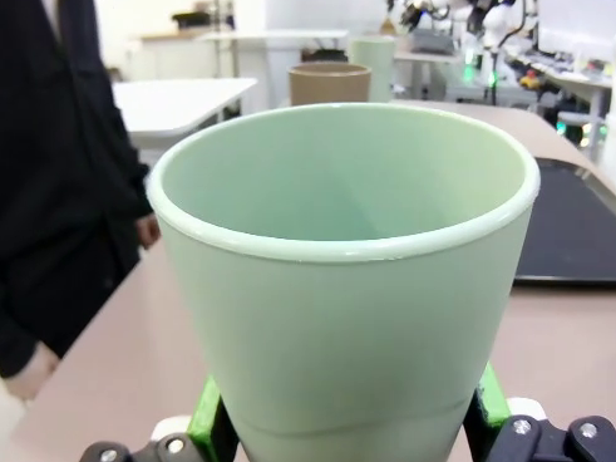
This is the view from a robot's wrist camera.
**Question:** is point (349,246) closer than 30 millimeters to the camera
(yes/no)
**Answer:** No.

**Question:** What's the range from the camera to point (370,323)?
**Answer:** Approx. 67 millimeters.

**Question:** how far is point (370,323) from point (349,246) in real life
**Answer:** Approx. 13 millimeters.

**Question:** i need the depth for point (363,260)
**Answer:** Approx. 61 millimeters.

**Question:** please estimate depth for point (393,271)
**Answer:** Approx. 62 millimeters.

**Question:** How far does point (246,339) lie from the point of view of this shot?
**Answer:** Approx. 75 millimeters.

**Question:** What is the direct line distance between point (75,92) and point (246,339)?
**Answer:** Approx. 556 millimeters.

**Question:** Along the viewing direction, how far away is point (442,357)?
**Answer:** Approx. 75 millimeters.

